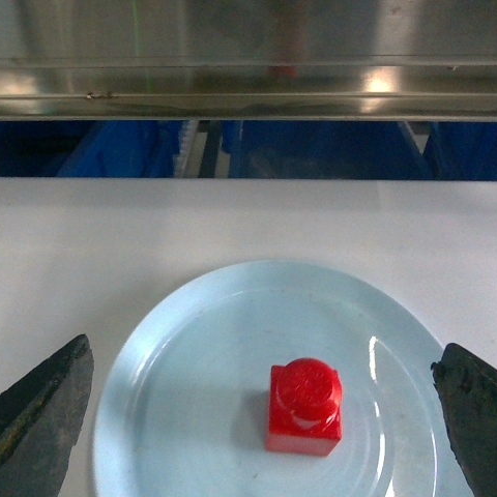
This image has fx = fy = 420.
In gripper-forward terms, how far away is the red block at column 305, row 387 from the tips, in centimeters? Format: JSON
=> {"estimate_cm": 4.8}
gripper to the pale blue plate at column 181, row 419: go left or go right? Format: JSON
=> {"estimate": "left"}
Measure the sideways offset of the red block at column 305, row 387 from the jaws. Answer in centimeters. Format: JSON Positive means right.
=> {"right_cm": 2.4}
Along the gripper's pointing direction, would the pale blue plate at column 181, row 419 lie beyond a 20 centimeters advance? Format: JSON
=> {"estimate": false}
